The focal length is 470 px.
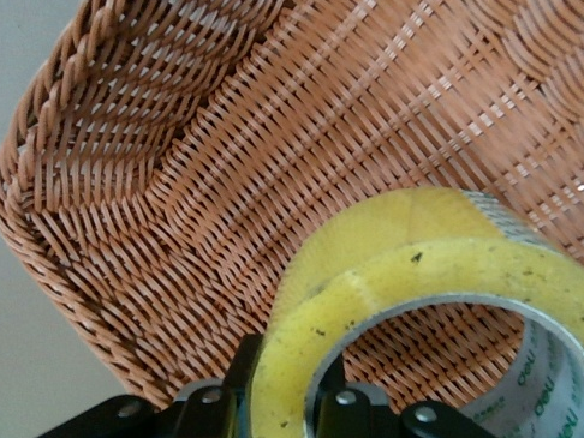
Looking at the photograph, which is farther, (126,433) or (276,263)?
(276,263)

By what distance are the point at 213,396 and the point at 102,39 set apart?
0.131 meters

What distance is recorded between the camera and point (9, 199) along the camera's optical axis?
20.5cm

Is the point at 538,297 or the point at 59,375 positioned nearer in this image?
the point at 538,297

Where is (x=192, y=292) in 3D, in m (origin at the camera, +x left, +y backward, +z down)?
(0.049, -0.236, 0.036)

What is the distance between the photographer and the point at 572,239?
17.9cm

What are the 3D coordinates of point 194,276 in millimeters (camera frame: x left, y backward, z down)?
(49, -239, 29)

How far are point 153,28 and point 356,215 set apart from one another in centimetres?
10.9

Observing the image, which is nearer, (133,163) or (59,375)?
(133,163)

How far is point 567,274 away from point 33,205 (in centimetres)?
21.1

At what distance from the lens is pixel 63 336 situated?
1.013ft

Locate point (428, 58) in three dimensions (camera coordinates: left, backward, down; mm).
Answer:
(-55, -182, -65)

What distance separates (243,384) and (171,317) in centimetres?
10.6

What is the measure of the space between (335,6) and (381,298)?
132 millimetres

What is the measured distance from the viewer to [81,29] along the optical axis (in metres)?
0.170

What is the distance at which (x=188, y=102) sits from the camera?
0.217 m

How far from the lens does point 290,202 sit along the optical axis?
21.9 centimetres

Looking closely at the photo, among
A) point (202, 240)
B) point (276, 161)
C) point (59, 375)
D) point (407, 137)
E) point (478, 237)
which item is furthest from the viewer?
point (59, 375)

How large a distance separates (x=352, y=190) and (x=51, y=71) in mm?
129

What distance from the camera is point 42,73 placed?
181mm

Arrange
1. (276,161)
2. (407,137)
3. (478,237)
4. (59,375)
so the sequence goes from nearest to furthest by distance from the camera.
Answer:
(478,237)
(407,137)
(276,161)
(59,375)

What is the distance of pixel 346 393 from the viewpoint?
12.1 centimetres

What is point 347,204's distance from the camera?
21.1cm
